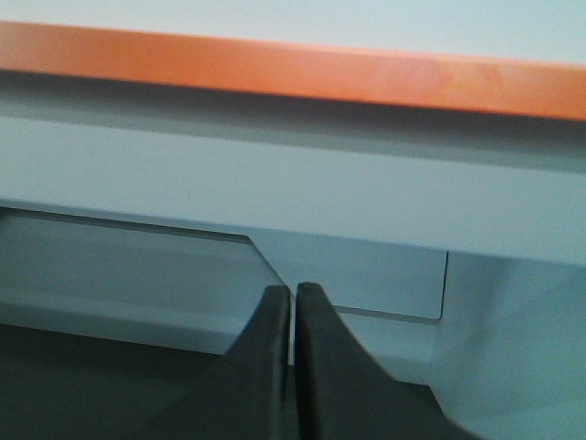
Input: How much farther from the camera is the point at (65, 281) than the point at (76, 399)? No need to be exact. Write numbers in words.
Output: Twenty-eight centimetres.
Input: How much farther from the camera is the point at (423, 290) than the point at (164, 136)? No need to be exact. Write numbers in words.
Output: Sixty centimetres.
Input: How much farther from the camera is the point at (111, 263) than the point at (425, 422)? No need to be exact. Write numbers in words.
Output: Eighty-six centimetres.
Input: How far off is the point at (90, 121) from whoever took this picture? No need to be exact. Write numbers in words.
Output: Twenty-five centimetres.
Input: The point at (76, 399) is how far from the point at (164, 136)? No need to be exact. Write numbers in words.
Output: Fifty-seven centimetres.
